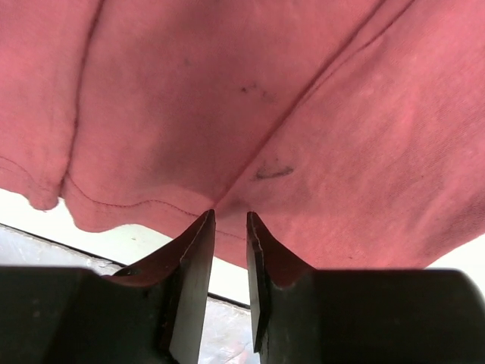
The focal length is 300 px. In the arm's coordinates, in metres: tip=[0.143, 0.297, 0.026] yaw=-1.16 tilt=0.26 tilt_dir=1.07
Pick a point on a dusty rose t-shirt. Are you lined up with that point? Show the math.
Dusty rose t-shirt: pixel (329, 117)
Where the gripper would land: (234, 203)
Error right in the picture ≈ 0.040 m
Error up in the picture ≈ 0.054 m
Picture right, in the arm's axes = (cos(yaw), sin(yaw)) = (cos(-1.16), sin(-1.16)) = (0.399, -0.917)
Picture up, in the arm's axes = (-sin(yaw), cos(yaw)) = (0.917, 0.399)
Move = error right · picture right + error up · picture up = 0.040 · (0.399, -0.917) + 0.054 · (0.917, 0.399) = (0.065, -0.015) m
Target = tip + move = (0.143, 0.297) + (0.065, -0.015) = (0.208, 0.282) m
Distance to move = √(0.065² + (-0.015)²) = 0.067 m
Lined up (within 0.02 m)? 0.067 ≥ 0.02, so no
